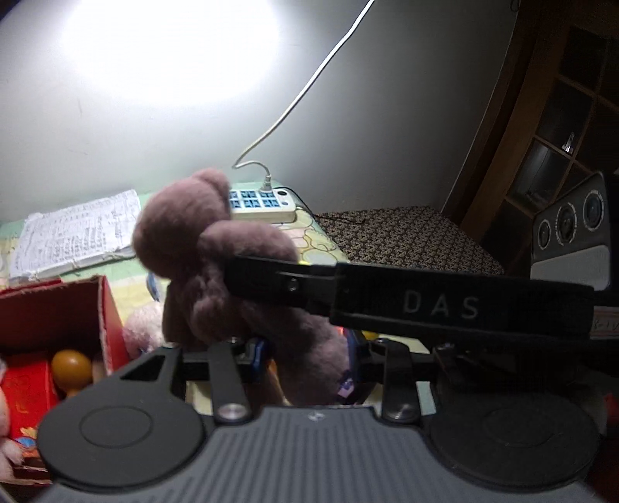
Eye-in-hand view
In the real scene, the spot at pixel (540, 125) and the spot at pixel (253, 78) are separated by 119.9 cm, point to point.
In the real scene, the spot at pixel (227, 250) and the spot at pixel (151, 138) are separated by 54.4 cm, point to point.
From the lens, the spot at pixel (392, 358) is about 9.2 cm away.
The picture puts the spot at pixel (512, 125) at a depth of 99.1 cm.
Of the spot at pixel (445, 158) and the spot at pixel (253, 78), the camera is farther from the spot at pixel (445, 158).
